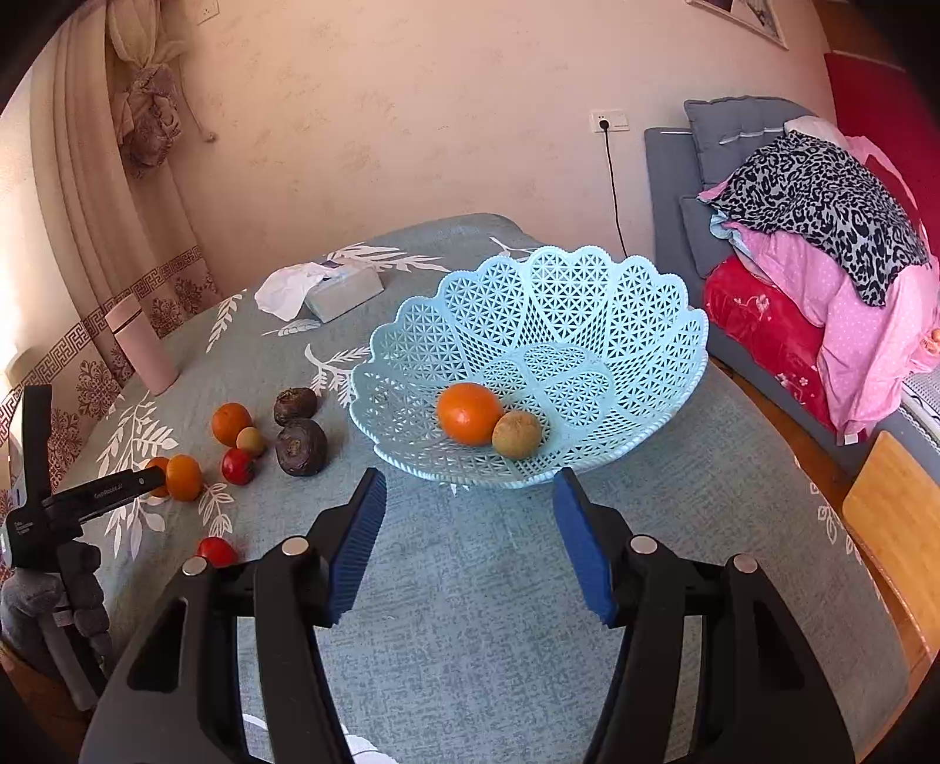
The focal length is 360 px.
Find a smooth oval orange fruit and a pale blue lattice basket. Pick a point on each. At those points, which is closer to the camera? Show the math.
Smooth oval orange fruit: pixel (468, 409), depth ≈ 20.3 cm
Pale blue lattice basket: pixel (592, 343), depth ≈ 25.4 cm
Comparison: 20.3 < 25.4
Answer: smooth oval orange fruit
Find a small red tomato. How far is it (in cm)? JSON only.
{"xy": [236, 462], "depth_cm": 22.9}
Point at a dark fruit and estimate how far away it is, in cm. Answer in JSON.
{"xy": [301, 441], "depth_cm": 22.8}
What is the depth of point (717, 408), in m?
0.180
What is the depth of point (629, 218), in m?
1.256
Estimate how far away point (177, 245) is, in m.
0.829
